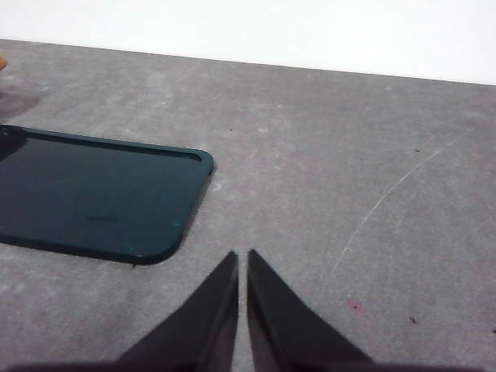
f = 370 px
- How far does the hand need to go straight ahead to be even with the dark tray @ (x=79, y=192)? Answer in a sentence.
- Only counting the approach direction, the dark tray @ (x=79, y=192) is forward of the fingertip plane by 204 millimetres.
- Would you say the dark tray @ (x=79, y=192) is left or right of the gripper? Answer in a sentence.
- To reach the dark tray @ (x=79, y=192), the hand has to go left.
